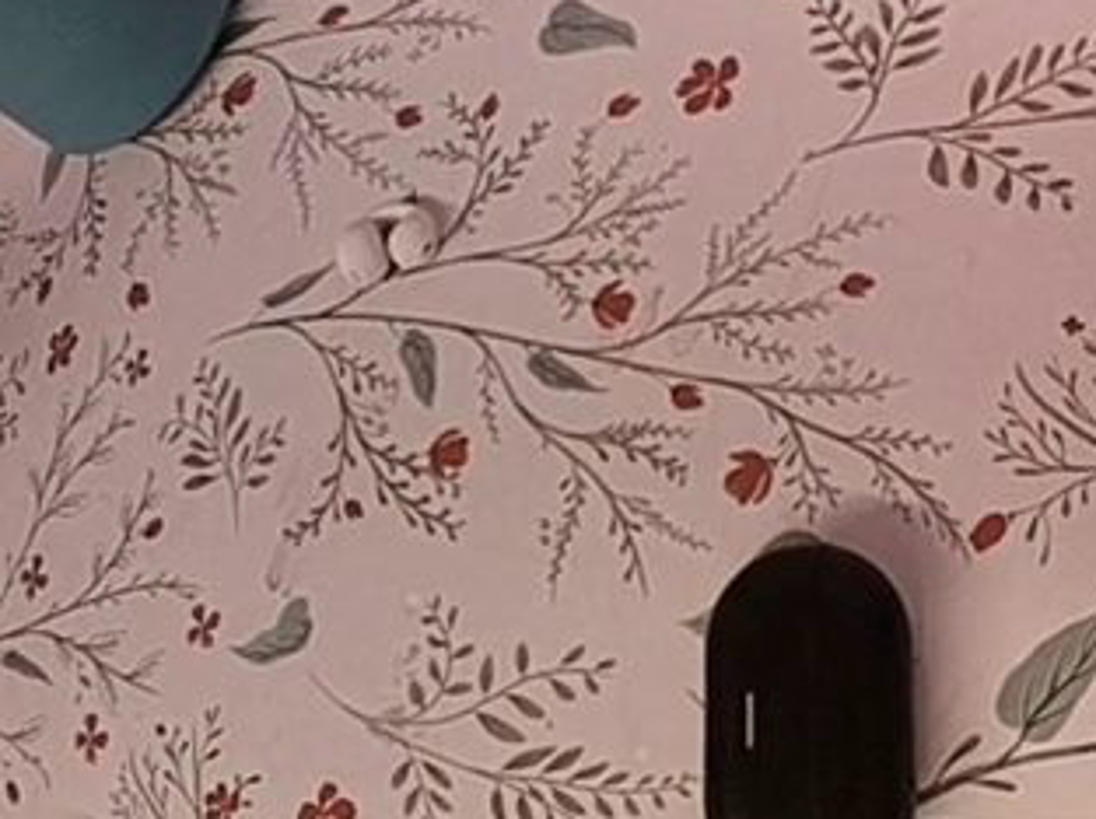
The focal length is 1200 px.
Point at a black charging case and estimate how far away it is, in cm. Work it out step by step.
Position in the image: (810, 642)
Opposite edges: (709, 722), (912, 722)
Size in pixels = 912 - 709 = 203 px
Real size ~ 3.7 cm
Depth = focal length * real size / size in pixels = 1200 * 3.7 / 203 = 21.9 cm
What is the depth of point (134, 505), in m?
0.339
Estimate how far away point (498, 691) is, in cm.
26.1
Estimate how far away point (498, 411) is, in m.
0.285
